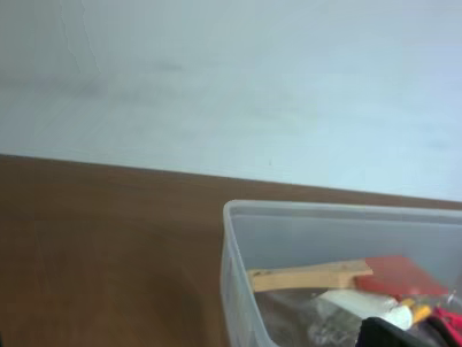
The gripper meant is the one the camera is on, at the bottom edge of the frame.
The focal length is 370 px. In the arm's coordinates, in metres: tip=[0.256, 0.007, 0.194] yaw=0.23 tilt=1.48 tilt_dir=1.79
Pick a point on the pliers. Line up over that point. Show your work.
Pliers: at (446, 322)
Spot straight below the gripper: below the image
Gap right in the image ~ 0.293 m
Gap up in the image ~ 0.202 m
Image right, in the arm's axes = (cos(yaw), sin(yaw)) = (cos(0.23), sin(0.23)) = (0.974, 0.228)
Image up, in the arm's axes = (-sin(yaw), cos(yaw)) = (-0.228, 0.974)
Move = gap right * image right + gap up * image up = 0.293 * (0.974, 0.228) + 0.202 * (-0.228, 0.974) = (0.239, 0.264) m
New position = tip + move = (0.256, 0.007) + (0.239, 0.264) = (0.495, 0.271) m
Distance to move = sqrt(0.239**2 + 0.264**2) = 0.356 m
Lined up to begin with (within 0.02 m)? 0.356 >= 0.02, so no
